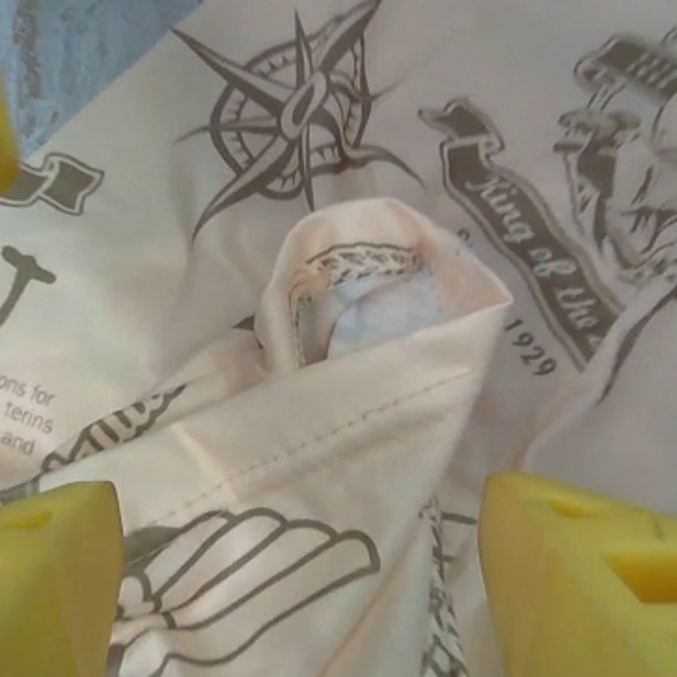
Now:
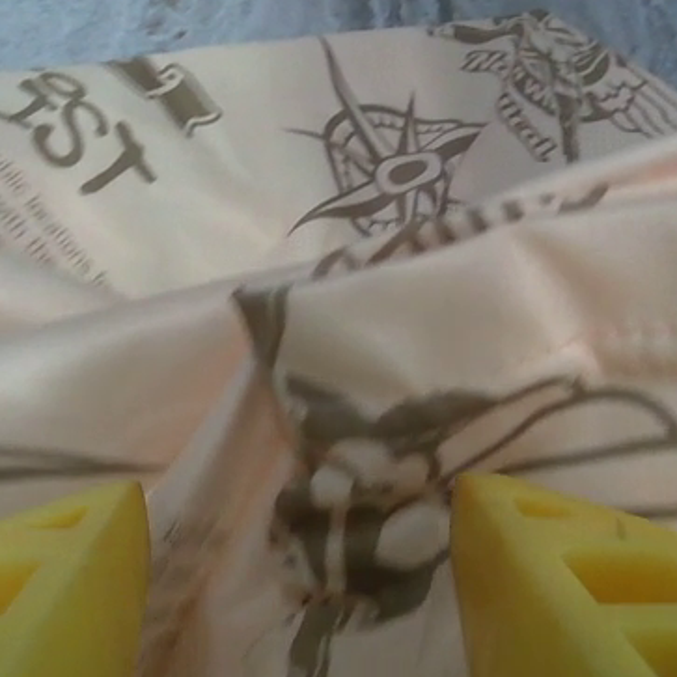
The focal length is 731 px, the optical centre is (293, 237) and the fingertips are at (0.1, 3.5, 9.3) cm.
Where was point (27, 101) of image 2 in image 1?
out of view
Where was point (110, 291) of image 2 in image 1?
[48, 397]
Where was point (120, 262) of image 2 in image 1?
[49, 366]
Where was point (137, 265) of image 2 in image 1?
[64, 359]
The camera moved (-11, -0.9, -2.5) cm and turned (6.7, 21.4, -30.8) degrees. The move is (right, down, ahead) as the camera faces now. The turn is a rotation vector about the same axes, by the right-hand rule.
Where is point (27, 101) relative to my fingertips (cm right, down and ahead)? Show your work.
In image 1: out of view, so can't triangulate
Estimated depth ≈ 19.6 cm
Right of the camera = (x − centre x) × depth ÷ focal length = (27 − 293) × 19.6 ÷ 731 = -7.1 cm
Down from the camera = (y − centre y) × depth ÷ focal length = (101 − 237) × 19.6 ÷ 731 = -3.6 cm
From the fingertips = (right, down, depth) − fingertips = (-7.1, -3.6, 19.6) − (0.1, 3.5, 9.3) = (-7.2, -7.1, 10.3) cm
Would the fingertips close on that exact spot? no
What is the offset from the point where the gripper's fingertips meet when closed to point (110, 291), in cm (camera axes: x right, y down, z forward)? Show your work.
In image 1: (48, 397)
Lens distortion: small
Corrected for the turn = (48, 397) rotated by (-6.7, -21.4, 30.8) degrees = (-412, 260)
Parallax in x = -412 − 110 = -522 px
Pixels from centre = -412 − 293 = -705 px
Depth = (focal length × move right − pixels from centre × move ahead) ÷ parallax = (731 × (-11) − (-705) × (-2.5)) ÷ (-522) = (-8041 − 1762.5) ÷ (-522) = -9803.5 ÷ (-522) = 18.8 cm
Right of the camera = (x − centre x) × depth ÷ focal length = (110 − 293) × 18.8 ÷ 731 = -4.7 cm
Down from the camera = (y − centre y) × depth ÷ focal length = (291 − 237) × 18.8 ÷ 731 = 1.4 cm
From the fingertips = (right, down, depth) − fingertips = (-4.7, 1.4, 18.8) − (0.1, 3.5, 9.3) = (-4.8, -2.1, 9.5) cm
Would the fingertips close on that exact spot? no
